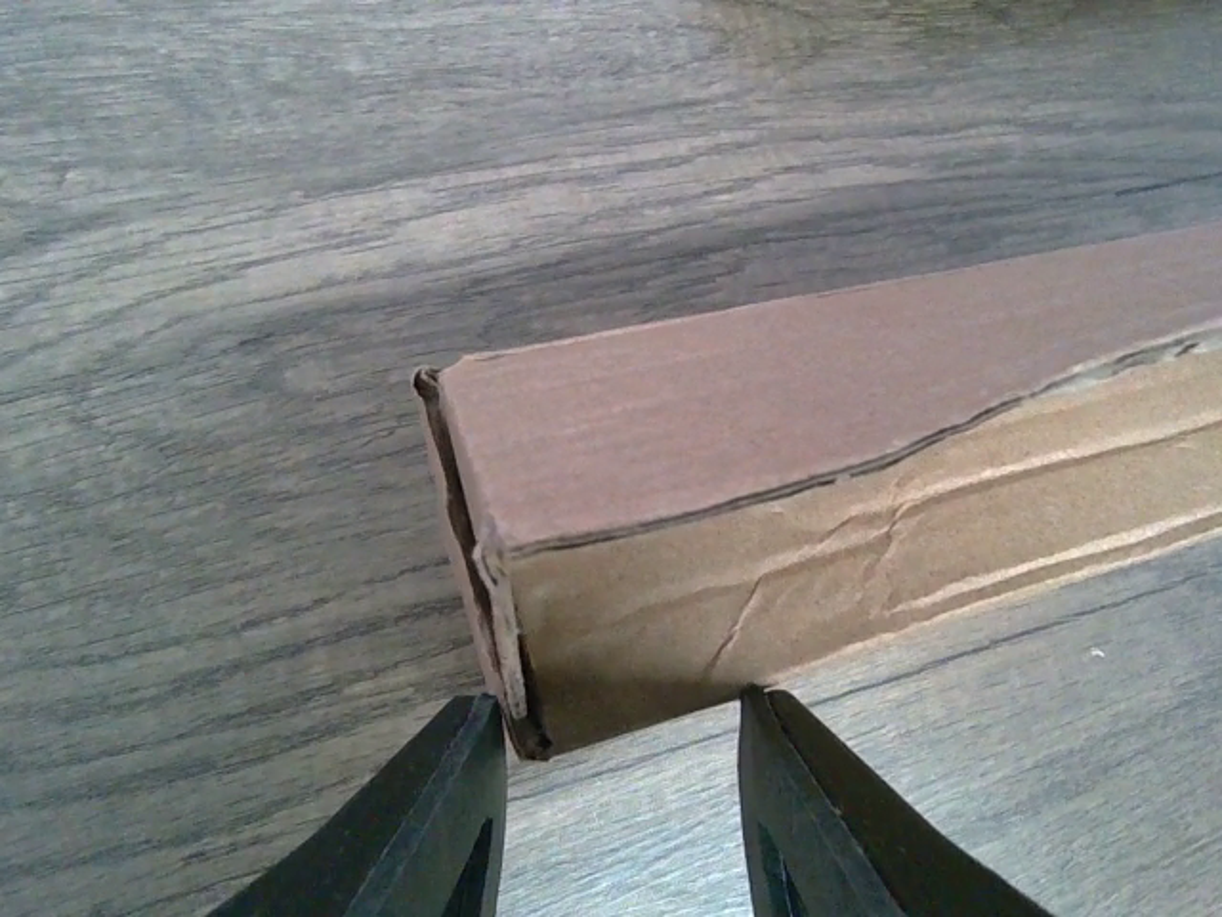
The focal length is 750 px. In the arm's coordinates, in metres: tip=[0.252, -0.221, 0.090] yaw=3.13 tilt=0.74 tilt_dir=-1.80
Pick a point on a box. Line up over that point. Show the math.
Box: pixel (697, 505)
Going straight down, the gripper lands at: (623, 737)
Offset right in the picture ≈ 0.004 m
Offset up in the picture ≈ 0.025 m
Picture right, in the arm's axes = (cos(yaw), sin(yaw)) = (cos(3.13), sin(3.13)) = (-1.000, 0.012)
Picture up, in the arm's axes = (-sin(yaw), cos(yaw)) = (-0.012, -1.000)
Move = offset right × picture right + offset up × picture up = 0.004 × (-1.000, 0.012) + 0.025 × (-0.012, -1.000) = (-0.004, -0.025) m
Target = tip + move = (0.252, -0.221) + (-0.004, -0.025) = (0.248, -0.246) m
Length of the move = √((-0.004)² + (-0.025)²) = 0.025 m
Lined up before moving (within 0.02 m)? 0.025 ≥ 0.02, so no
